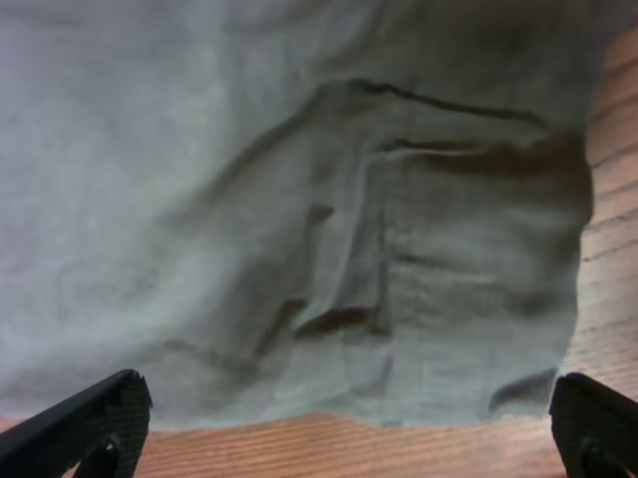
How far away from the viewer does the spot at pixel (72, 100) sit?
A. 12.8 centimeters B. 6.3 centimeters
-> A.
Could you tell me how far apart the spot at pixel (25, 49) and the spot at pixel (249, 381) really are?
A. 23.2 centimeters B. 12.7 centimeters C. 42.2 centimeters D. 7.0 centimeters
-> B.
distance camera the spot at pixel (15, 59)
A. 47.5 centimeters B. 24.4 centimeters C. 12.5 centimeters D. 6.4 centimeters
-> C.
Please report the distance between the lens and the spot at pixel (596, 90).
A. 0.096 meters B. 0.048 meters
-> A.
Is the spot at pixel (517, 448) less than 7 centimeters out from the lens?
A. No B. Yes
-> A.
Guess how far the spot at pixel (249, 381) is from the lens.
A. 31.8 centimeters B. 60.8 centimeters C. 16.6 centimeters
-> C.
